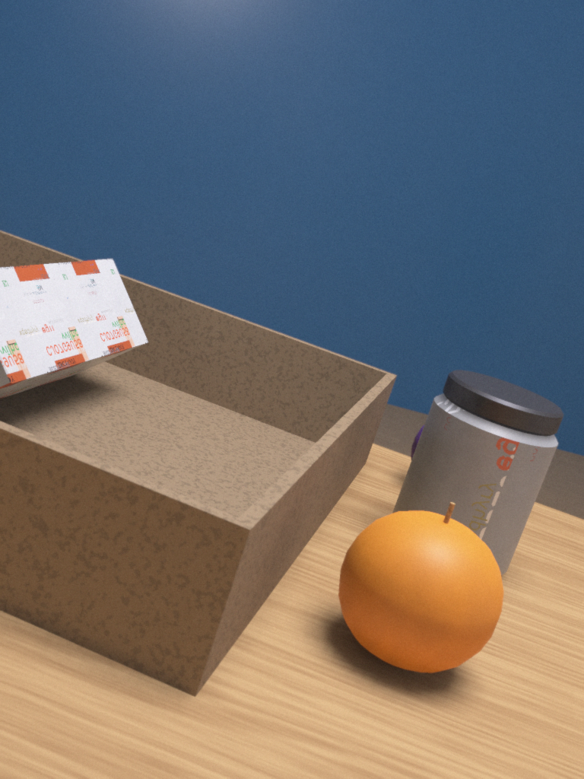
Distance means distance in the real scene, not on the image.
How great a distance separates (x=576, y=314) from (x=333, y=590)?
12.120 ft

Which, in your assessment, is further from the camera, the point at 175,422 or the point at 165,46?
the point at 165,46

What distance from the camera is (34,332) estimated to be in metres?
0.58

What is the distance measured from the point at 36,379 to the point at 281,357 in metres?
0.23

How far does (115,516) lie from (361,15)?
3.45 metres

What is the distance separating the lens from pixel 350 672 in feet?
1.47

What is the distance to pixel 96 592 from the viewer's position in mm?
393

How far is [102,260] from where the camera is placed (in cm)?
70.3

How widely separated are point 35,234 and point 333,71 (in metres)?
1.24

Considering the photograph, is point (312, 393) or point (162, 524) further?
point (312, 393)

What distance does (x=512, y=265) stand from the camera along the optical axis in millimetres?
3904

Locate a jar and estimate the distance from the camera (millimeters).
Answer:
(483, 458), 578 millimeters

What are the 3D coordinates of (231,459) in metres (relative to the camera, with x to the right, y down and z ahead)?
(-0.042, 0.048, 0.671)

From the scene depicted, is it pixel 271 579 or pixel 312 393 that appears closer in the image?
pixel 271 579

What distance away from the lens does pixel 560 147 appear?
12.448 feet

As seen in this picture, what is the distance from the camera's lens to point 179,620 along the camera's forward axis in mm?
386

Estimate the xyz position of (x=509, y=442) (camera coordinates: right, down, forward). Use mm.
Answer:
(128, 31, 575)

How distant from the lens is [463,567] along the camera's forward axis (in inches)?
17.26
